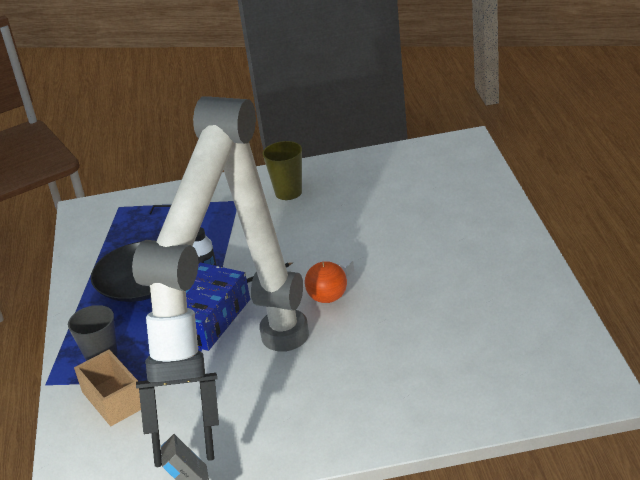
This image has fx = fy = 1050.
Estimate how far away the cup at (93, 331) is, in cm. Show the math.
Physical span ≈ 7.2 cm
Opposite edges: (72, 335), (114, 329)
Span in pixels = √((114 − 72)² + (335 − 329)²) = 42 px
Depth = focal length × physical span ÷ span in pixels = 1050 × 7.2 ÷ 42 = 180.0 cm
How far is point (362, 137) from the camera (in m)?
3.912
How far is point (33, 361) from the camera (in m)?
3.350
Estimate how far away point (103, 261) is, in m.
2.093
